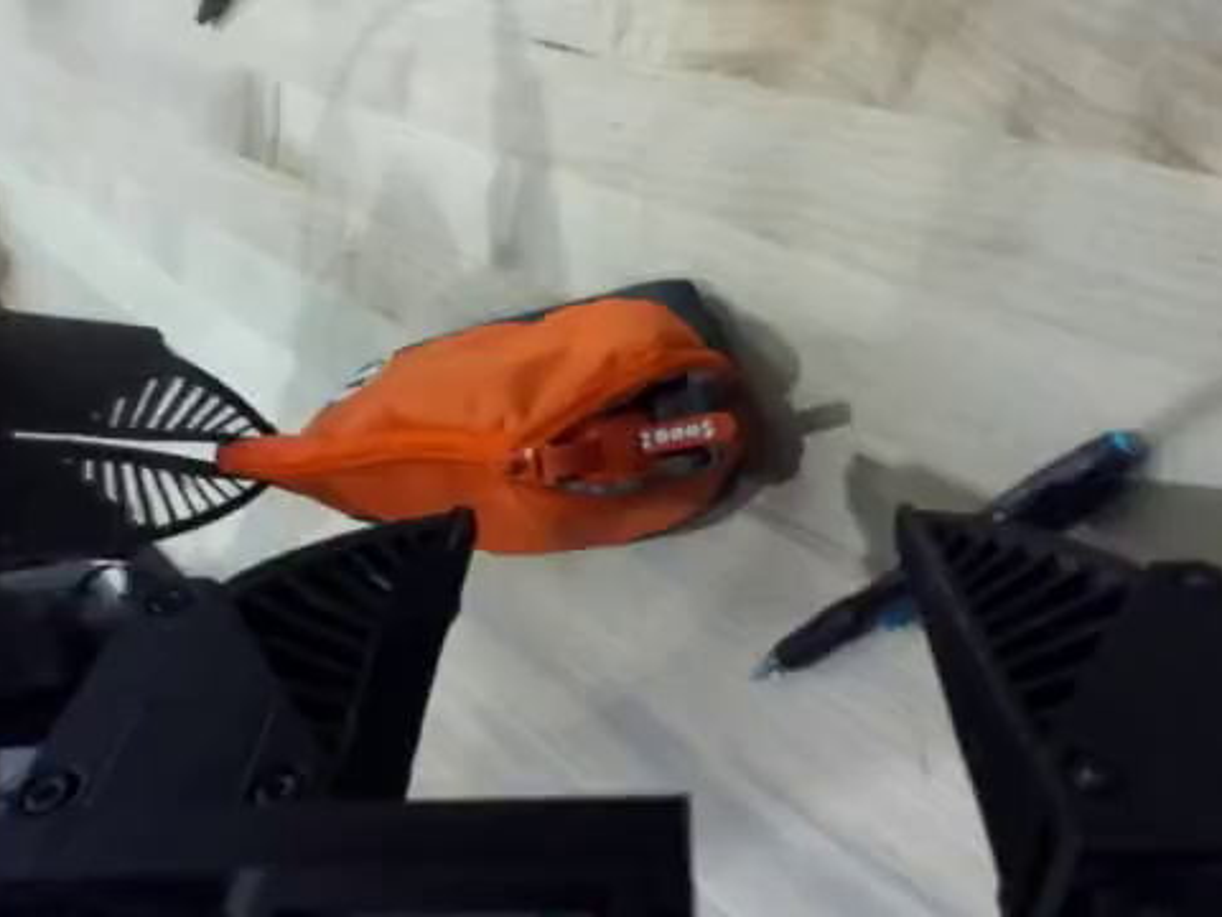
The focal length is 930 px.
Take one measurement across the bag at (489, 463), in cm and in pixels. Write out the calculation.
Physical span ≈ 7.8 cm
Edge pixels: (457, 334), (512, 551)
Apparent span = sqrt((512 - 457)^2 + (551 - 334)^2) = 224 px
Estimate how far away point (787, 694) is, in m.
0.32
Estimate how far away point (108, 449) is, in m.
0.35
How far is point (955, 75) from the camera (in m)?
0.26
